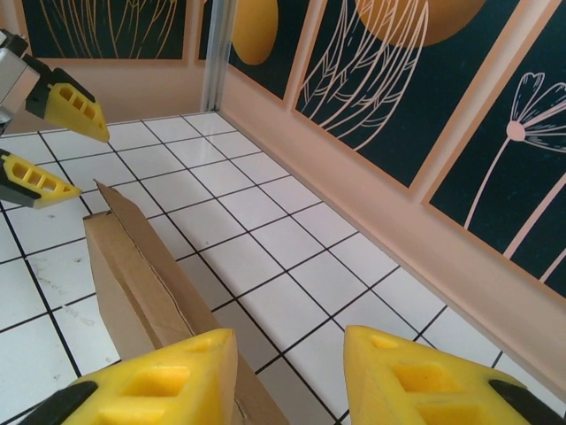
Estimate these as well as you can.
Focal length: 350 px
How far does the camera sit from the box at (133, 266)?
~29.5 cm
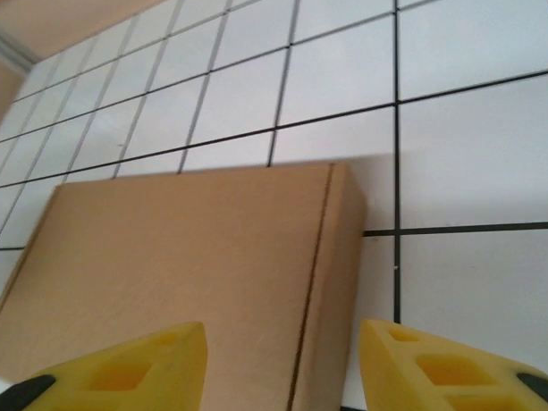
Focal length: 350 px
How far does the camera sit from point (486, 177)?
~20.3 cm
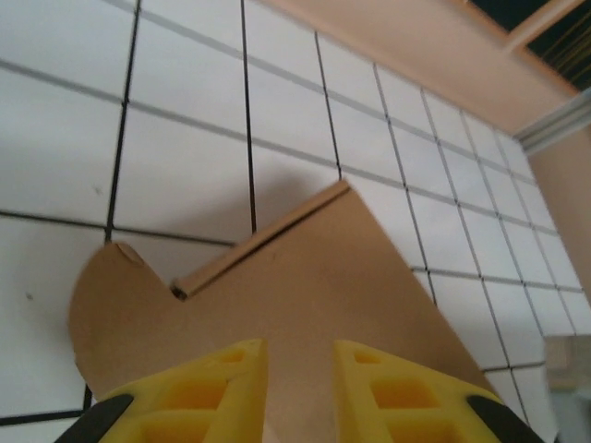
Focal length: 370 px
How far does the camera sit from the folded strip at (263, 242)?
~22.3 cm
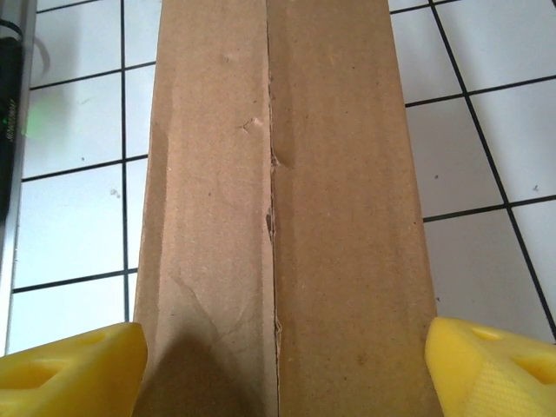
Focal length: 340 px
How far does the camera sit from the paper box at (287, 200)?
~10.9 cm
